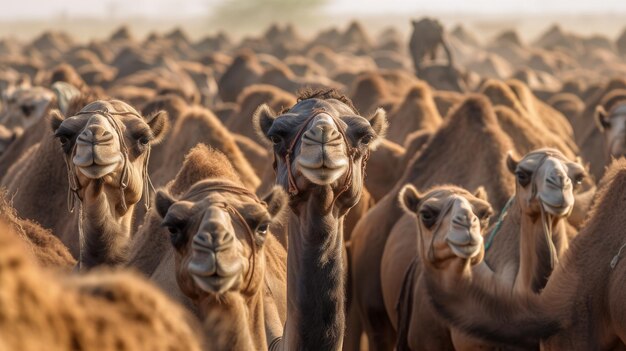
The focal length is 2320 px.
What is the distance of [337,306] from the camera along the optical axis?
8758 millimetres

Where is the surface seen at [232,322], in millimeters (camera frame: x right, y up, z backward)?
(-249, -455, -7180)

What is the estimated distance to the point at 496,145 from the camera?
14.8 metres

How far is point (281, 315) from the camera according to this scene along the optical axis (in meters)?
10.1

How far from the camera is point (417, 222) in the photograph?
12.5 m

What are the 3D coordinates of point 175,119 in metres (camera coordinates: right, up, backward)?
(-1.02, 0.42, -17.22)

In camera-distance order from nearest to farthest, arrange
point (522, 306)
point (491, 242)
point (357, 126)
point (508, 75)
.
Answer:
point (357, 126) → point (522, 306) → point (491, 242) → point (508, 75)

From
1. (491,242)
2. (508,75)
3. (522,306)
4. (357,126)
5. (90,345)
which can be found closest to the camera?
(90,345)

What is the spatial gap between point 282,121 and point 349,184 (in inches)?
17.5

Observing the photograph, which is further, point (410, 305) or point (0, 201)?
point (410, 305)

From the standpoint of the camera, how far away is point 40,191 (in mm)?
13039

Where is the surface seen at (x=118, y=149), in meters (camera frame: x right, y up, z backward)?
(-0.82, 0.11, -9.73)

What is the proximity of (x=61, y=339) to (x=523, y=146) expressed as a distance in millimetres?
13134

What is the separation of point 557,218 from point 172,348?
28.7 ft

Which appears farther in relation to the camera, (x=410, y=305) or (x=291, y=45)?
(x=291, y=45)

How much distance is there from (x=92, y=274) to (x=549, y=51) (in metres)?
66.3

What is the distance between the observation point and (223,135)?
13625 millimetres

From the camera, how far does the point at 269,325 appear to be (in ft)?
30.2

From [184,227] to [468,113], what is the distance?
7.89m

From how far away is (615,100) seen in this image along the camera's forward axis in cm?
2298

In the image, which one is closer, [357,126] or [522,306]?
[357,126]

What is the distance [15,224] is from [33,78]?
3619 centimetres

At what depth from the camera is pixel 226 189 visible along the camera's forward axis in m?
8.01
